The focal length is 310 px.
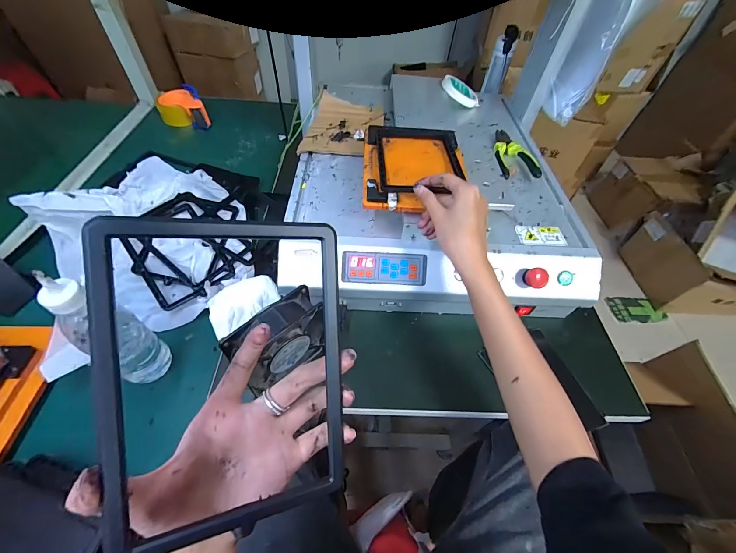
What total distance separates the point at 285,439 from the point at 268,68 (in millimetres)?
2253

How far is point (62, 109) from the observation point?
3.352 feet

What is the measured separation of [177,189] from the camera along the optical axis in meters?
0.537

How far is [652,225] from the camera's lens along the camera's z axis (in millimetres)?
1491

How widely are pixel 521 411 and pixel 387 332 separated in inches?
8.57

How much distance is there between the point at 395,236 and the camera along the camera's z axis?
0.446 meters

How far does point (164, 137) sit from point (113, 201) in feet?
1.256

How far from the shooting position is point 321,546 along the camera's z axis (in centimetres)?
41.6

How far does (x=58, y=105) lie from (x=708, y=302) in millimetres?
2607

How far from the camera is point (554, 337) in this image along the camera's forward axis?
49.1 cm

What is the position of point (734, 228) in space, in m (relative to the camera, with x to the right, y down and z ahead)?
(1.493, -0.197, 1.270)

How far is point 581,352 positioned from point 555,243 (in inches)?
6.89

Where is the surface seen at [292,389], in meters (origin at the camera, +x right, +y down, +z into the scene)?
(-0.051, 0.076, 0.208)

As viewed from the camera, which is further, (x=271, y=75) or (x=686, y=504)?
(x=271, y=75)

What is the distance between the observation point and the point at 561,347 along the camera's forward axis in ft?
1.574

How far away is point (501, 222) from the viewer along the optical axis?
47.9cm

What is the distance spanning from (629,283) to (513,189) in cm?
162.9

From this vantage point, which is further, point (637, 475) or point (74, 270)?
point (637, 475)

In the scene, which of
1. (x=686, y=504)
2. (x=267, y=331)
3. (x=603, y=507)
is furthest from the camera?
(x=686, y=504)

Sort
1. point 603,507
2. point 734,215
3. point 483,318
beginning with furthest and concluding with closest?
point 734,215 > point 483,318 > point 603,507

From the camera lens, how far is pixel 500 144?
1.923 ft

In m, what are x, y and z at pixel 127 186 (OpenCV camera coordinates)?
(-0.402, -0.151, 0.520)

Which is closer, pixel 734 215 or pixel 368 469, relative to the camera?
pixel 368 469
